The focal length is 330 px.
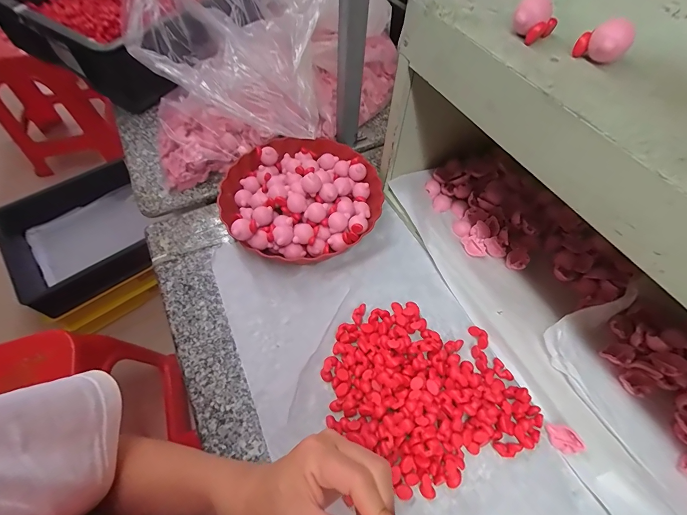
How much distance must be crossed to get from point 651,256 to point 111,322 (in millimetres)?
1433

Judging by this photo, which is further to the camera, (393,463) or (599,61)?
(393,463)

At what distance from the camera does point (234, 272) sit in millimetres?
484

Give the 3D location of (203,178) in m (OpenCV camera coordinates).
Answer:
(-0.237, -0.134, 0.560)

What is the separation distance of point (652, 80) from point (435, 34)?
186 millimetres

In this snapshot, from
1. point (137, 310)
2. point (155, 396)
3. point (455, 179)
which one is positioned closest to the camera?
point (455, 179)

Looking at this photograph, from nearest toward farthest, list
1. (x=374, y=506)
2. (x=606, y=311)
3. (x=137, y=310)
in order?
(x=374, y=506), (x=606, y=311), (x=137, y=310)

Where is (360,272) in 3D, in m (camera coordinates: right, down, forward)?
(0.024, 0.021, 0.485)

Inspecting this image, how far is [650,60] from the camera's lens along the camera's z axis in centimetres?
28.2

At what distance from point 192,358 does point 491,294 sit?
1.342 ft

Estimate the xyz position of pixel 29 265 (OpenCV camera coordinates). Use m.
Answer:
(-1.046, 0.026, 1.106)

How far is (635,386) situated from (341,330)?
1.185 ft

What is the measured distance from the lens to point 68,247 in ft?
4.154

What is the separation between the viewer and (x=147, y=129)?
0.635 m

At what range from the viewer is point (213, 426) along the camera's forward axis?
38.4cm

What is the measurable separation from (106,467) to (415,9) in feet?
1.643

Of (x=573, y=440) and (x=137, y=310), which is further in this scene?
(x=137, y=310)

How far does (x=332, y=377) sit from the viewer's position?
41.0 centimetres

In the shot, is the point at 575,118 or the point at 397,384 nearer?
the point at 575,118

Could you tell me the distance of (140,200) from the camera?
0.550 meters

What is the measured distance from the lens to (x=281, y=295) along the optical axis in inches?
18.62

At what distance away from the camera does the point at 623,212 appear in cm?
24.0

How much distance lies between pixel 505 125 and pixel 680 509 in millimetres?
430
